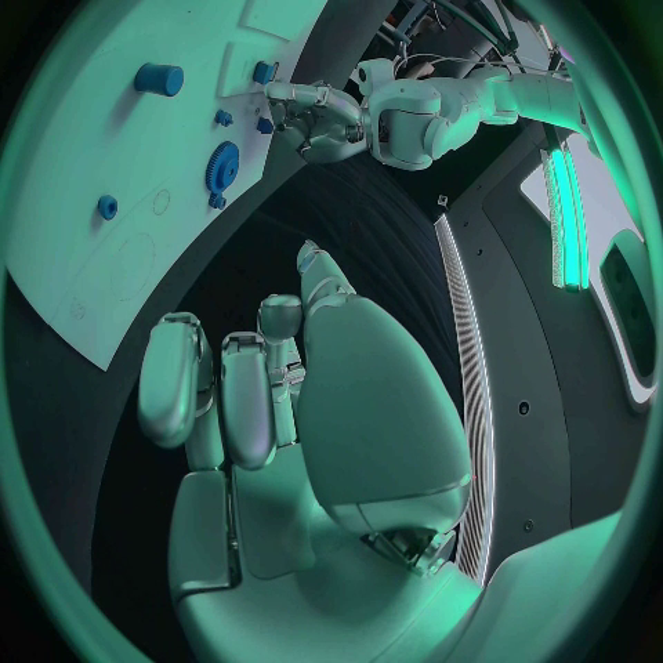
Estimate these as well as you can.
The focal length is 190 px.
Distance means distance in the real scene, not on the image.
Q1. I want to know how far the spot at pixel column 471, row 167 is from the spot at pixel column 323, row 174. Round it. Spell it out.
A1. two hundred seventy-five centimetres

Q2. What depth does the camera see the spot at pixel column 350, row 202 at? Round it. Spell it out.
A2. one hundred nineteen centimetres

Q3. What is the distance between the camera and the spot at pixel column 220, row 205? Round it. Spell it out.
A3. twenty-two centimetres

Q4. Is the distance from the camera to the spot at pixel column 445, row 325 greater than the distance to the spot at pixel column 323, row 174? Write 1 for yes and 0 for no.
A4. 1

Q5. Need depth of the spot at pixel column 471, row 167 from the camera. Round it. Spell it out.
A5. one hundred ninety-six centimetres

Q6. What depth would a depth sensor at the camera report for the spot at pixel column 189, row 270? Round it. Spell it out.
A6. twenty-seven centimetres

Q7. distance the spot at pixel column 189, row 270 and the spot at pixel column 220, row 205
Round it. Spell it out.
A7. eleven centimetres

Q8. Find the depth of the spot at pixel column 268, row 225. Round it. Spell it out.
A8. seventy-two centimetres

